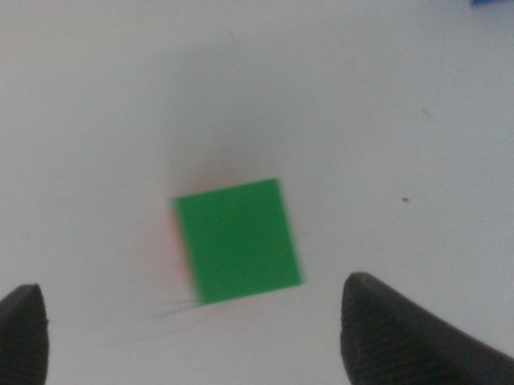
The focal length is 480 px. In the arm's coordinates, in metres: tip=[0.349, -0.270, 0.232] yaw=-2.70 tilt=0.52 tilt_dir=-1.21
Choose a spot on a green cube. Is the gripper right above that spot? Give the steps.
Green cube: pixel (237, 240)
Where the gripper would land: (190, 290)
Error right in the picture ≈ 0.019 m
Error up in the picture ≈ 0.020 m
Picture right, in the arm's axes = (cos(yaw), sin(yaw)) = (cos(-2.70), sin(-2.70)) = (-0.904, -0.427)
Picture up, in the arm's axes = (-sin(yaw), cos(yaw)) = (0.427, -0.904)
Move = error right * picture right + error up * picture up = 0.019 * (-0.904, -0.427) + 0.020 * (0.427, -0.904) = (-0.009, -0.026) m
Goal = tip + move = (0.349, -0.270) + (-0.009, -0.026) = (0.340, -0.296) m
Length of the move = sqrt((-0.009)^2 + (-0.026)^2) = 0.028 m
Lined up (within 0.02 m)? 0.028 >= 0.02, so no
